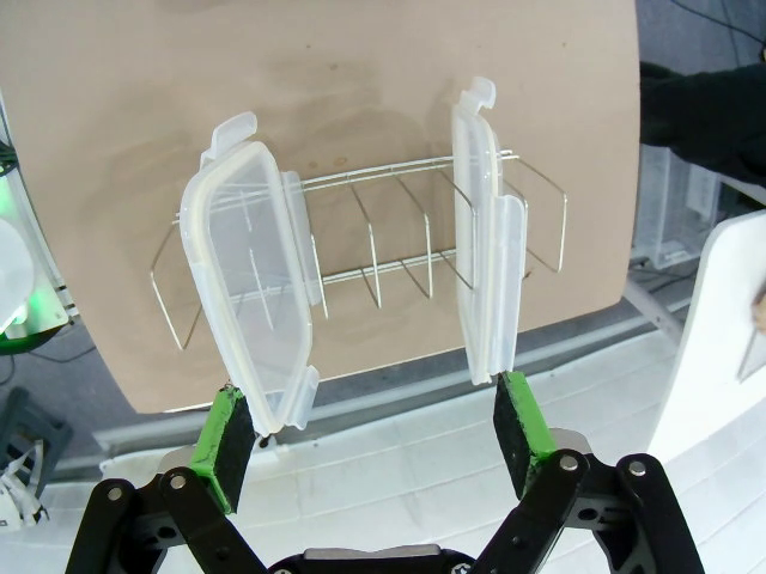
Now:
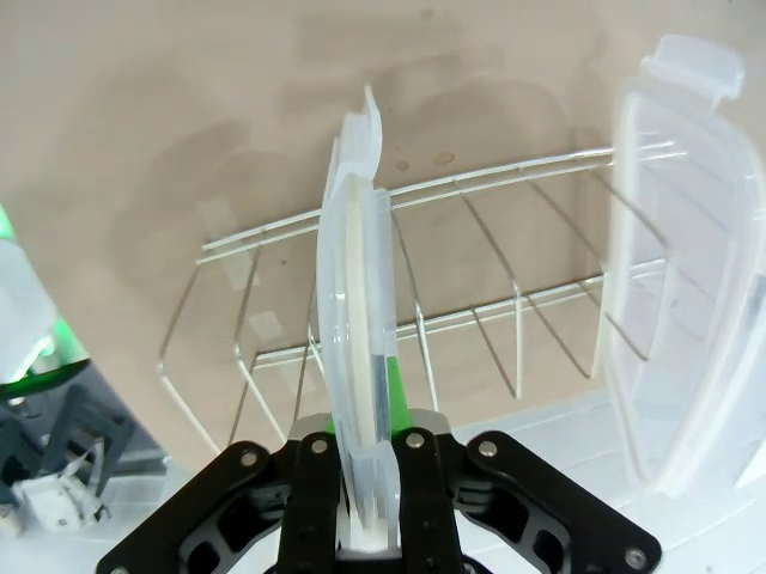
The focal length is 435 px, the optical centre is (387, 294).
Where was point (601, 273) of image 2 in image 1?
[454, 247]
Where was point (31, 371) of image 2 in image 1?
[5, 335]
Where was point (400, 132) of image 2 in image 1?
[312, 142]
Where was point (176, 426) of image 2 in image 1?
[135, 365]
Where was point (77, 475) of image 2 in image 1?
[17, 475]
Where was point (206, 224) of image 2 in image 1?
[180, 198]
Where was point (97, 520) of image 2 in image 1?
[36, 522]
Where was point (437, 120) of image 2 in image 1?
[336, 135]
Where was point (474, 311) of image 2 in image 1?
[362, 270]
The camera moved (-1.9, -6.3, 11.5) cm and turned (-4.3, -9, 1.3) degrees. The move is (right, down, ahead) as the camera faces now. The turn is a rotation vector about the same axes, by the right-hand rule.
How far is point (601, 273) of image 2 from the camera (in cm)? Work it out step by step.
Same point in image 1: (454, 247)
Lens distortion: too large to triangulate
Depth ≈ 26.8 cm
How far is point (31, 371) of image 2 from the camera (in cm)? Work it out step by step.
Same point in image 1: (5, 335)
Lens distortion: too large to triangulate
Depth ≈ 41.2 cm
